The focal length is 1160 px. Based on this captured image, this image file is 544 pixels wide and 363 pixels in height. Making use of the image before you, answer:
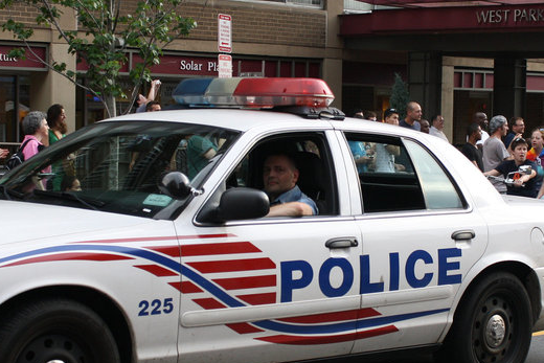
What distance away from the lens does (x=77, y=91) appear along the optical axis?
22.3 meters

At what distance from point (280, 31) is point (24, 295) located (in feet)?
65.7

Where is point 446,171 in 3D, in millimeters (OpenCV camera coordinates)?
(1079, -65, 7158)

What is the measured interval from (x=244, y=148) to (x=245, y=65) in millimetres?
18425

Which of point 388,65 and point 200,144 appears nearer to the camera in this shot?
point 200,144

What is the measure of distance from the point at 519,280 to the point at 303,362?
1757 millimetres

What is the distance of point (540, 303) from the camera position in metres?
7.43

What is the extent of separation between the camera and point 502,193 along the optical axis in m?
8.61

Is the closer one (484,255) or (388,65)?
(484,255)

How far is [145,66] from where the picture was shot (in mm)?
15895

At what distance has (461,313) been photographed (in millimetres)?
6988

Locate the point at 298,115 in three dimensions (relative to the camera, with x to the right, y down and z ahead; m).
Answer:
(0.16, -0.38, 6.78)

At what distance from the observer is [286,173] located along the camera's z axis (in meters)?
6.64

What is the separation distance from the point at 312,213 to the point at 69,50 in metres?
10.8

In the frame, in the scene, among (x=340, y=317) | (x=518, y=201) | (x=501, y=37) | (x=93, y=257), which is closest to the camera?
(x=93, y=257)

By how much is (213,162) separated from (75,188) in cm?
78

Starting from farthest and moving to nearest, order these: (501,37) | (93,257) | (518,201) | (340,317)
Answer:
(501,37) > (518,201) > (340,317) > (93,257)

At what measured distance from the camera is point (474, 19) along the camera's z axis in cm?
2415

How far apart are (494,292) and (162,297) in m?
2.45

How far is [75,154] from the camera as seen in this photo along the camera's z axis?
6609 mm

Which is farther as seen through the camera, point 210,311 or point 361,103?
point 361,103

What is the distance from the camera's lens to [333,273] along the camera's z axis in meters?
6.28

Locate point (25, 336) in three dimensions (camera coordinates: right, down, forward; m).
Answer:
(-1.10, 0.69, 5.19)
